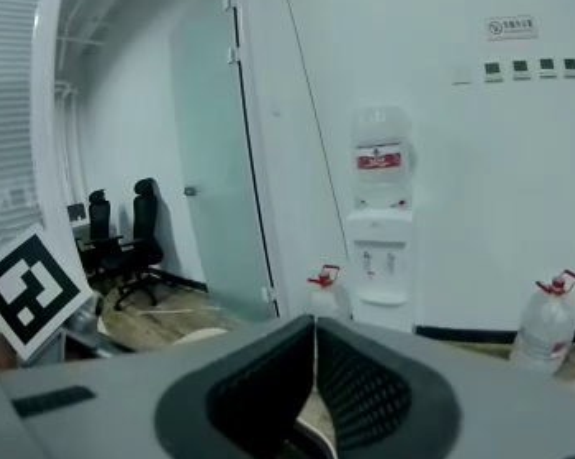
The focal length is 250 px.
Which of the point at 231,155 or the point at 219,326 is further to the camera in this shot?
the point at 219,326

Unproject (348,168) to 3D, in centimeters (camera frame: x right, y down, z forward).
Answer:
(31.4, -31.6, 123.7)

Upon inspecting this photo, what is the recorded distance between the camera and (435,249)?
1.119 m

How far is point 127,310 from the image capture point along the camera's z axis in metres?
2.180

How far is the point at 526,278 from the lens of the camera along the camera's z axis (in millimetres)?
897

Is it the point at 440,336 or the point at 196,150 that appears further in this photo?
the point at 196,150

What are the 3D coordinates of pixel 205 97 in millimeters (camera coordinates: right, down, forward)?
(-528, -795, 1396)

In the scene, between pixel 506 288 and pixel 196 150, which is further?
pixel 196 150

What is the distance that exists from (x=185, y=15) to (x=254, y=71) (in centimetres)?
92.7

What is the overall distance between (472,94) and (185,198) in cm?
215.3

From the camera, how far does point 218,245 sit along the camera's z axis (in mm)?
1748

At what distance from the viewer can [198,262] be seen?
2273mm

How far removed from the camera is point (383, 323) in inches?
44.00

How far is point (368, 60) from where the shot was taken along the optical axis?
1.009 m

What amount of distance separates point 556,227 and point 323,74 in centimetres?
139.6

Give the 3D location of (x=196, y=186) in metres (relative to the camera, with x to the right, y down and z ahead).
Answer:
(-0.652, -0.296, 1.744)

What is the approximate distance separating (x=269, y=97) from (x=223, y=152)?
410 mm

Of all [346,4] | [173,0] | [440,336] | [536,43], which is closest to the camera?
[536,43]

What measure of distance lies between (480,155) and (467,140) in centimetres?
9.1

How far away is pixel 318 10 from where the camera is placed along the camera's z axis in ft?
3.421

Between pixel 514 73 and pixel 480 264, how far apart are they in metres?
0.922

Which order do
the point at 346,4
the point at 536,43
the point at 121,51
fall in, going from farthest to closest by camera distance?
the point at 121,51, the point at 346,4, the point at 536,43

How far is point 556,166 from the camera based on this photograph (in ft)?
2.282
